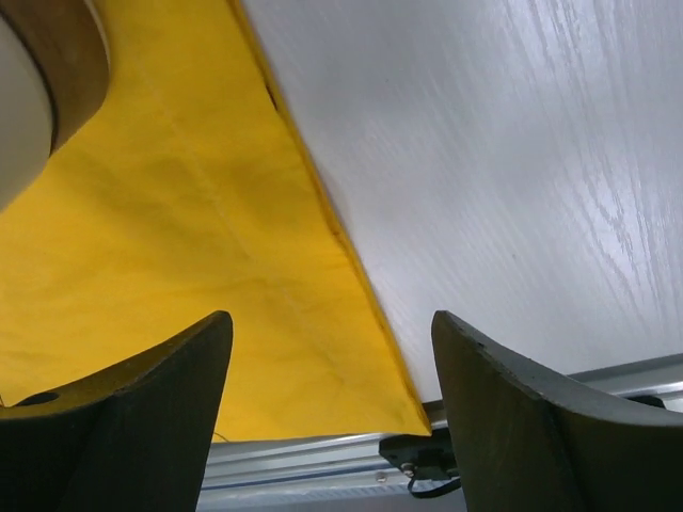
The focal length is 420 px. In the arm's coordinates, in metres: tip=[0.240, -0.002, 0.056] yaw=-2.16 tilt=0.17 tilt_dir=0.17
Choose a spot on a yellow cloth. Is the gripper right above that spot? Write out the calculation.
Yellow cloth: at (178, 210)
Spot straight below the gripper: (345, 233)
Gap right in the picture ~ -0.074 m
Gap up in the picture ~ 0.006 m
Picture right, in the arm's axes = (cos(yaw), sin(yaw)) = (cos(-2.16), sin(-2.16)) = (-0.556, -0.831)
Picture up, in the arm's axes = (-sin(yaw), cos(yaw)) = (0.831, -0.556)
Move = gap right * picture right + gap up * picture up = -0.074 * (-0.556, -0.831) + 0.006 * (0.831, -0.556) = (0.046, 0.058) m
Target = tip + move = (0.240, -0.002) + (0.046, 0.058) = (0.286, 0.056) m
Distance to move = sqrt(0.046**2 + 0.058**2) = 0.074 m
Lined up (within 0.02 m)? 0.074 >= 0.02, so no
